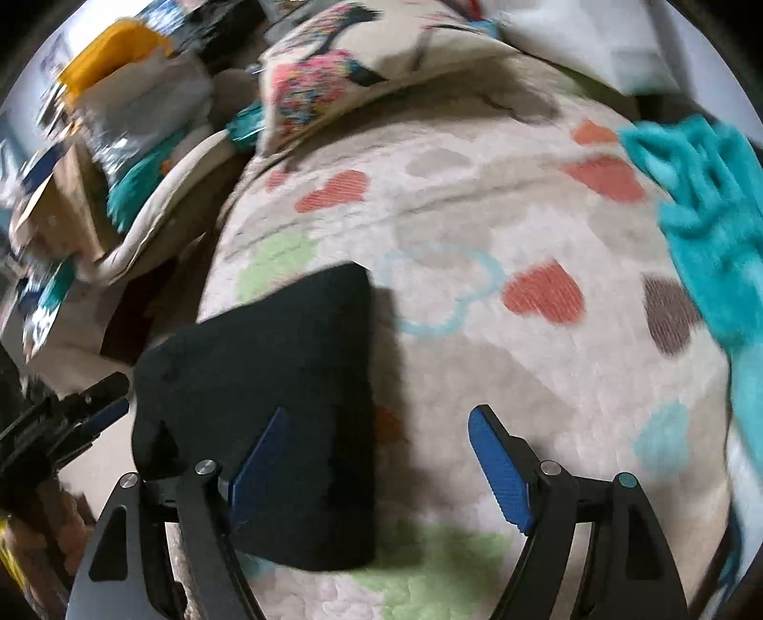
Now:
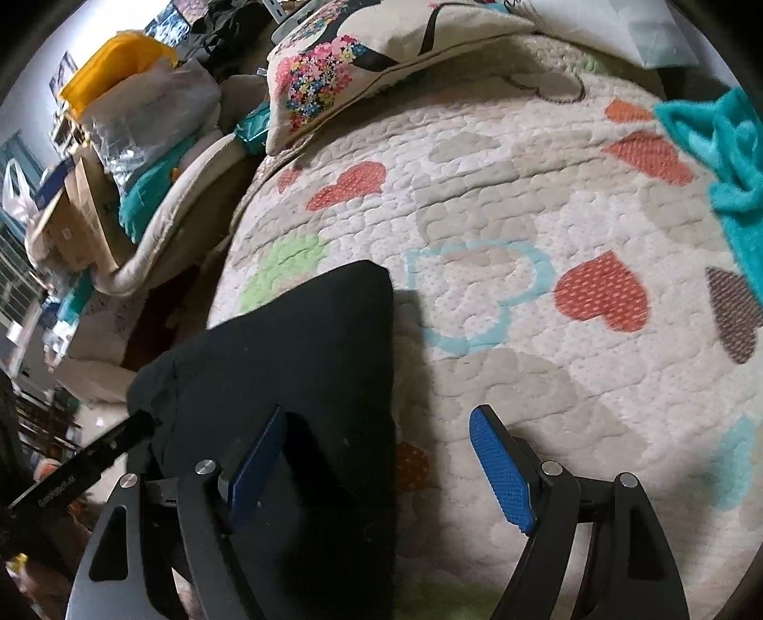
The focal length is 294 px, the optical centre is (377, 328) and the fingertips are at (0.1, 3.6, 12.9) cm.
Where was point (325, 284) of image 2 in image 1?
[316, 282]
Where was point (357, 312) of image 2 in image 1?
[345, 303]
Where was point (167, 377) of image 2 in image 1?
[166, 370]
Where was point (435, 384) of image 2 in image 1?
[404, 360]
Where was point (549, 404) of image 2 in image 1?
[494, 378]
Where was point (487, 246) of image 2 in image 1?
[449, 252]
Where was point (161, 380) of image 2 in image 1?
[161, 373]
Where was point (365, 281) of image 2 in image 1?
[350, 280]
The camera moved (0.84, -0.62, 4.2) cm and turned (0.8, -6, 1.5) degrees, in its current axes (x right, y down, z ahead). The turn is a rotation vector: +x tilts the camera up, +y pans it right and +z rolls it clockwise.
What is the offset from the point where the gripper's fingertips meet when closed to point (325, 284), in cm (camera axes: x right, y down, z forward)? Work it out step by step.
In image 1: (316, 282)
Lens distortion: small
Corrected for the turn = (316, 282) rotated by (-0.8, 6, -1.5) degrees = (347, 288)
Disparity in x = 347 - 325 = 22 px
Pixels from centre = 347 - 377 = -30 px
Depth = (focal length * move right - pixels from centre * move ahead) / disparity = (294 * 0.84 - (-30) * 4.2) / 22 = (246.96 - (-126)) / 22 = 372.96 / 22 = 17.0 cm
Right of the camera = (x - centre x) * depth / focal length = (325 - 377) * 17.0 / 294 = -3.0 cm
Down from the camera = (y - centre y) * depth / focal length = (284 - 328) * 17.0 / 294 = -2.5 cm
From the fingertips = (right, down, depth) - fingertips = (-3.0, -2.5, 17.0) - (0.1, 3.6, 12.9) = (-3.1, -6.1, 4.1) cm
Between the fingers? no
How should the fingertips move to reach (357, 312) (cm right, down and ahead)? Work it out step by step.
In image 1: (345, 303)
Lens distortion: small
Corrected for the turn = (345, 303) rotated by (-0.8, 6, -1.5) degrees = (375, 308)
Disparity in x = 375 - 357 = 18 px
Pixels from centre = 375 - 377 = -2 px
Depth = (focal length * move right - pixels from centre * move ahead) / disparity = (294 * 0.84 - (-2) * 4.2) / 18 = (246.96 - (-8.4)) / 18 = 255.36 / 18 = 14.2 cm
Right of the camera = (x - centre x) * depth / focal length = (357 - 377) * 14.2 / 294 = -1.0 cm
Down from the camera = (y - centre y) * depth / focal length = (312 - 328) * 14.2 / 294 = -0.8 cm
From the fingertips = (right, down, depth) - fingertips = (-1.0, -0.8, 14.2) - (0.1, 3.6, 12.9) = (-1.1, -4.4, 1.3) cm
Between the fingers? no
